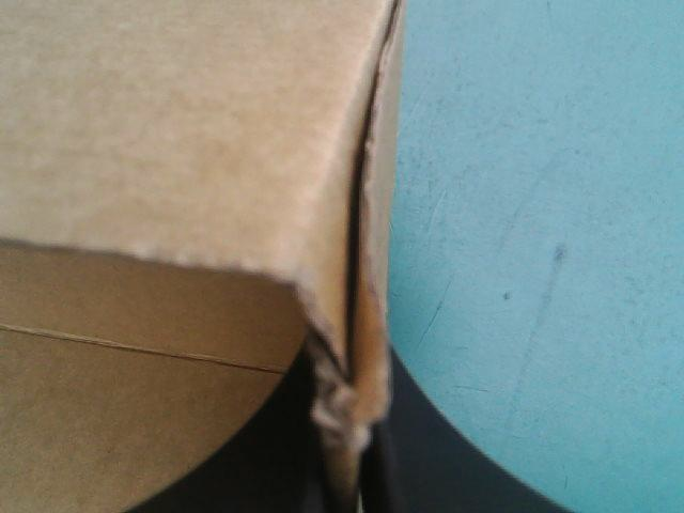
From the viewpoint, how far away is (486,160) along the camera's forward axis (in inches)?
11.74

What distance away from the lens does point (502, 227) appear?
29.4 cm

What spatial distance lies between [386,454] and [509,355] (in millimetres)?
235

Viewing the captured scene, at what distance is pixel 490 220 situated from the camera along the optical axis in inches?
11.62

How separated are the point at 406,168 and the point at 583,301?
0.12 meters

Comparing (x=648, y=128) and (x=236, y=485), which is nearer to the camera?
(x=236, y=485)

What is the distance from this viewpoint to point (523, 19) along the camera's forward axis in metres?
0.30

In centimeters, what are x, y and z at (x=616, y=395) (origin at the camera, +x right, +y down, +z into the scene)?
(14.6, 8.7, 28.3)

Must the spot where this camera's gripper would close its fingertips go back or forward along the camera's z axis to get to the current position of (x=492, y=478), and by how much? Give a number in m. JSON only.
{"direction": "back", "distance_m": 0.055}

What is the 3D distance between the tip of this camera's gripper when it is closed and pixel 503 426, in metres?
0.20

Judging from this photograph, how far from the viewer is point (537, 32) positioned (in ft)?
0.99

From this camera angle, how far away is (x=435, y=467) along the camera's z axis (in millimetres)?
70

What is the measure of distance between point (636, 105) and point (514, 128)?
6.7 centimetres

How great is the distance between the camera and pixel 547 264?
0.29 metres

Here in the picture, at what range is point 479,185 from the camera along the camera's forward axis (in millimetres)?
297

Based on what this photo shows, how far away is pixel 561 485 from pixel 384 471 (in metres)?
0.26

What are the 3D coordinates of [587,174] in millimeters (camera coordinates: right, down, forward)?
(136, -32, 294)

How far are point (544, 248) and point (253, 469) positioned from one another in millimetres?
256

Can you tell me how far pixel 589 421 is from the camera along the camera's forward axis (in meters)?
0.28

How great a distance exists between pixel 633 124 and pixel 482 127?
0.268 ft

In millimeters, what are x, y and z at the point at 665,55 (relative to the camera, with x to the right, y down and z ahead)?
(181, -99, 297)

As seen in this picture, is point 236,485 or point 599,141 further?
point 599,141

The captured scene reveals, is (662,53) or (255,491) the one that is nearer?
(255,491)

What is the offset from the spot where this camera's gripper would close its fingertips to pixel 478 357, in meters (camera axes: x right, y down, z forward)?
(0.074, 0.037, 0.167)

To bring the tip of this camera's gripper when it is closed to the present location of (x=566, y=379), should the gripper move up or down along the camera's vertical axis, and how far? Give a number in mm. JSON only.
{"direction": "down", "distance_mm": 47}
